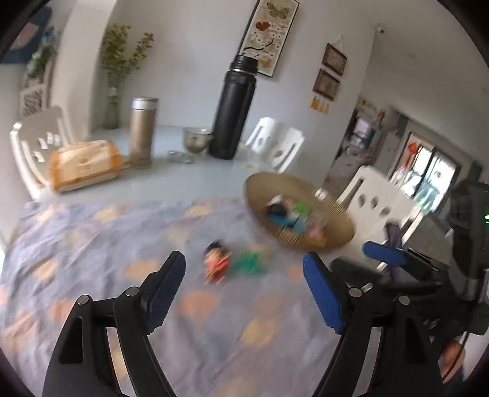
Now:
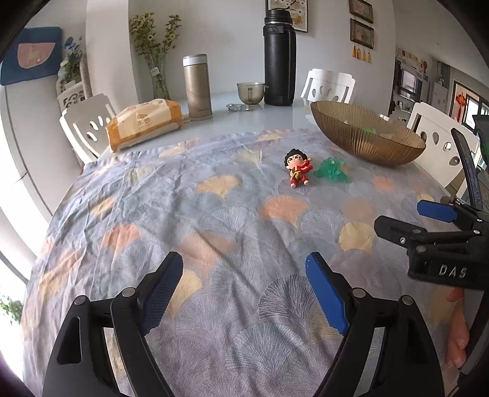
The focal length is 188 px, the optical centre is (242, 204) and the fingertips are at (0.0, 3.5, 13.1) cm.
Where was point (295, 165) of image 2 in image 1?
[212, 264]
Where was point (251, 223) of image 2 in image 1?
[168, 319]
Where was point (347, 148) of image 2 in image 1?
[272, 232]
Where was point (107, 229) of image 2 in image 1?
[51, 301]
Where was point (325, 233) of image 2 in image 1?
[230, 331]
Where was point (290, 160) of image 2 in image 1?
[207, 258]
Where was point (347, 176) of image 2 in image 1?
[263, 269]
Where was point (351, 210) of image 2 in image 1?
[259, 307]
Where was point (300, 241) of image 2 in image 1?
[208, 338]
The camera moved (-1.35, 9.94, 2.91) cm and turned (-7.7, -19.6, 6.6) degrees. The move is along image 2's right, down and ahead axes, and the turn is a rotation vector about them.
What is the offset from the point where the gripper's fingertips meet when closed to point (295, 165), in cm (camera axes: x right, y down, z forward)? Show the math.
Match in image 1: (212, 264)
Lens distortion: small
With the camera's turn undone = (212, 264) rotated by (7.7, 19.6, -6.6) degrees = (282, 237)
Parallax in y = 237 - 165 = 72 px
Pixels from centre = 237 - 204 = 33 px
Depth = (focal length * move down - pixels from centre * move ahead) / parallax = (188 * 9.94 - 33 * 2.91) / 72 = (1868.72 - 96.03) / 72 = 1772.69 / 72 = 24.6 cm
Right of the camera ~ 7.3 cm
Down from the camera ~ -5.3 cm
Offset = (right, down, depth) - fingertips = (7.3, -5.3, 24.6) - (0.0, 3.5, 13.1) = (7.3, -8.8, 11.5) cm
If I closed now, would that point be between the fingertips? no
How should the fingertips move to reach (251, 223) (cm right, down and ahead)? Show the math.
Match in image 1: (168, 319)
Lens distortion: too large to triangulate
Estimated depth ~ 19.1 cm
Right of the camera = (x - centre x) * depth / focal length = (251 - 242) * 19.1 / 188 = 0.9 cm
Down from the camera = (y - centre y) * depth / focal length = (223 - 204) * 19.1 / 188 = 1.9 cm
Offset = (right, down, depth) - fingertips = (0.9, 1.9, 19.1) - (0.0, 3.5, 13.1) = (0.9, -1.6, 6.0) cm
If I closed now, would that point be between the fingertips? no
